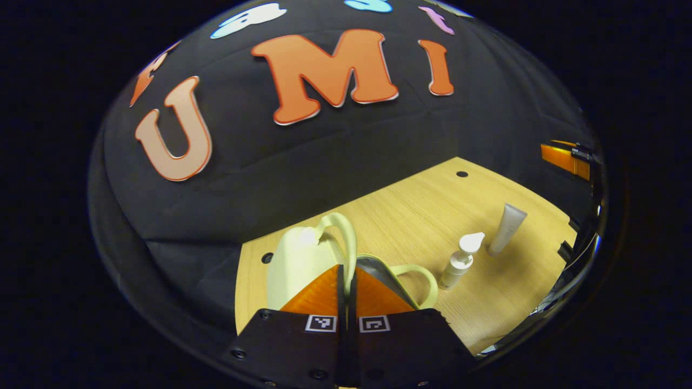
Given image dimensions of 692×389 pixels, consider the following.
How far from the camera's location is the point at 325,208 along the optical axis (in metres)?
0.445

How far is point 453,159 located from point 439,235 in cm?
45.8

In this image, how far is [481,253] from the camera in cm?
21.8

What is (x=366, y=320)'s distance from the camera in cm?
6.2

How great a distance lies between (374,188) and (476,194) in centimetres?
28.4

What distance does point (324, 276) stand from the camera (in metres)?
0.116

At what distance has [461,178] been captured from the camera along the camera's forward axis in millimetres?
443

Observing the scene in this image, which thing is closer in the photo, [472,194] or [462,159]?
[472,194]

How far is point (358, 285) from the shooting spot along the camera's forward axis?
10.4 centimetres

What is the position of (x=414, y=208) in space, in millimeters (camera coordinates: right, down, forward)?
(157, 27, 368)

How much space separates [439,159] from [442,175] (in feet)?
0.294

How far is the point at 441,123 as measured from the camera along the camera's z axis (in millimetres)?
440

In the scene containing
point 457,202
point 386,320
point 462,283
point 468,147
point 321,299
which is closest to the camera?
point 386,320

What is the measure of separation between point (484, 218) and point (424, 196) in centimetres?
16.4

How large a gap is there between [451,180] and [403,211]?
218 millimetres

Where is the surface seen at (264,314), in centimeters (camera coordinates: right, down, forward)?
(-4.0, 6.5, 6.0)

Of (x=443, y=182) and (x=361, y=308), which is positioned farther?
(x=443, y=182)

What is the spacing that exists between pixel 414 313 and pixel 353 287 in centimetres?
4.8

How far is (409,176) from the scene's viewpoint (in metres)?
0.500

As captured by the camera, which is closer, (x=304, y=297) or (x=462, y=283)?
(x=304, y=297)

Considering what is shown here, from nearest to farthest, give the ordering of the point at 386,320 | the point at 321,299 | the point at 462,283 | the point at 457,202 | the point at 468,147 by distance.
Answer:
the point at 386,320, the point at 321,299, the point at 462,283, the point at 457,202, the point at 468,147

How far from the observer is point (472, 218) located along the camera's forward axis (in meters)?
0.294

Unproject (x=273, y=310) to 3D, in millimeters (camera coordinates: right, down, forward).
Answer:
(-36, 64, 64)
